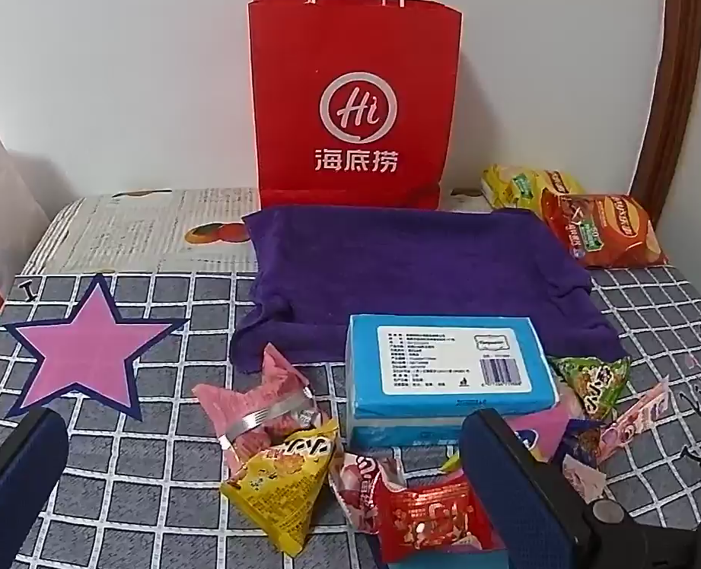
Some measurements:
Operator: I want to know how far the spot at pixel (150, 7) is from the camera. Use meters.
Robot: Around 0.474 m.
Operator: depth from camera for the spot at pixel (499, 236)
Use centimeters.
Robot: Its depth is about 55.9 cm.
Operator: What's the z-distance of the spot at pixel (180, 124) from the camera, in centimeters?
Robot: It's about 57.8 cm away.
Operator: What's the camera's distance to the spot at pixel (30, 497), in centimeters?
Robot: 7.3 cm from the camera.
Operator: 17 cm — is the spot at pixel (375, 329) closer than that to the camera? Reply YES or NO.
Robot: NO.
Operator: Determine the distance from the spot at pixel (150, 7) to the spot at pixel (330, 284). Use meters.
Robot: My estimate is 0.414 m.
